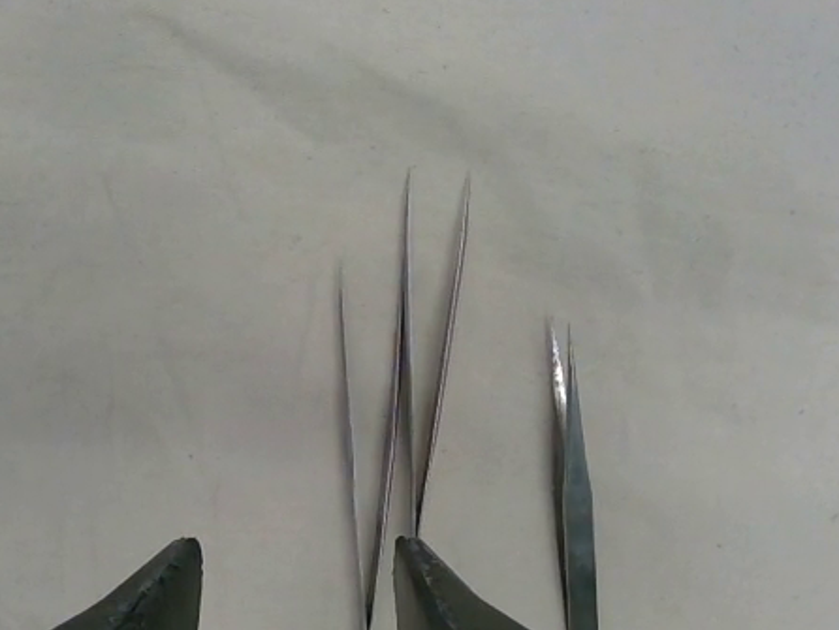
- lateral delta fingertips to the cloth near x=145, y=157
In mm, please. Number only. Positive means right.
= -43
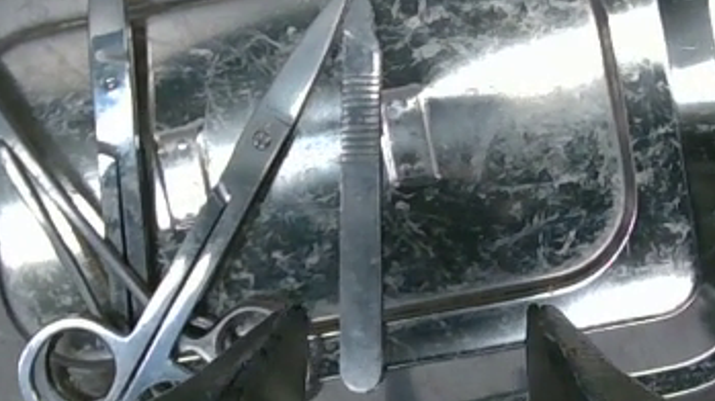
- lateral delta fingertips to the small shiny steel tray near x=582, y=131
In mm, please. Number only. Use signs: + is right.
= 40
